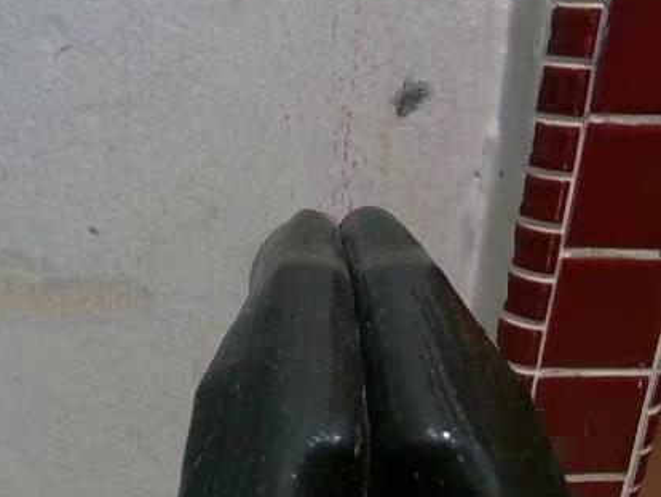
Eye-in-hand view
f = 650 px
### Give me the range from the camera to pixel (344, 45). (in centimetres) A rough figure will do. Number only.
24

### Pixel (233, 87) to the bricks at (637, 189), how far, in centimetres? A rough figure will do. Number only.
16

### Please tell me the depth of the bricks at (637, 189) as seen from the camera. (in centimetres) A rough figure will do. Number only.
25

